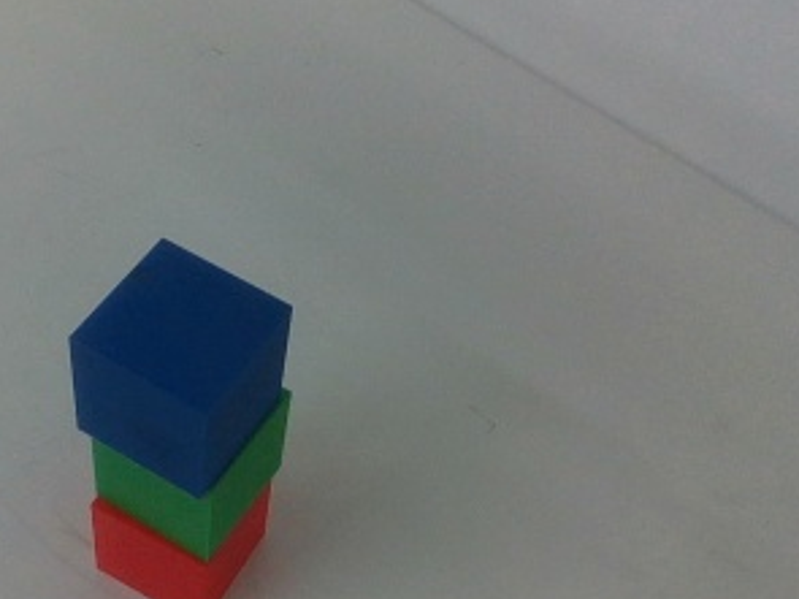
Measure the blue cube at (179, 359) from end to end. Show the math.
Physical span: about 6.8 cm
Opposite edges: (124, 455), (229, 274)
Span in pixels = sqrt((229 - 124)^2 + (455 - 274)^2) = 209 px
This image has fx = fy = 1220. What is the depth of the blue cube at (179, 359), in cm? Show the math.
Depth = focal length * physical span / span in pixels = 1220 * 6.8 / 209 = 39.7 cm
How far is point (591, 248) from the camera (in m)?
0.611
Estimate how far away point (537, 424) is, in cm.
54.3
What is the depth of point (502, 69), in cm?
69.1
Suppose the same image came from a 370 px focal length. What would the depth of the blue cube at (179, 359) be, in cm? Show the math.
Depth = focal length * physical span / span in pixels = 370 * 6.8 / 209 = 12.0 cm
